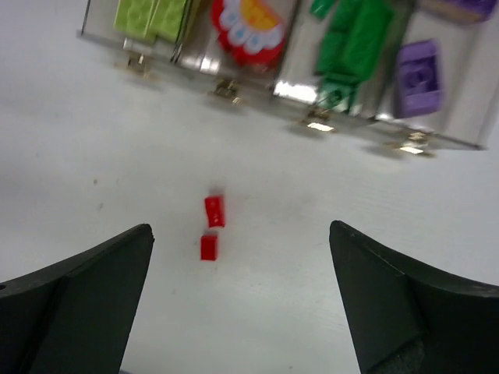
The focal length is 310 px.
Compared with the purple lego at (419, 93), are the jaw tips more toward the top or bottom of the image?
bottom
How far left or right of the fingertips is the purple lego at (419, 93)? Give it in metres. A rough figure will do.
0.15 meters to the right
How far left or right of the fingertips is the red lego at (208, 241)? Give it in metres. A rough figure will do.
0.04 meters to the left
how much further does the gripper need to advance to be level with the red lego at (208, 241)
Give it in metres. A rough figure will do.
0.08 meters
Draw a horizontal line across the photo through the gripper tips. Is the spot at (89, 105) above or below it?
above
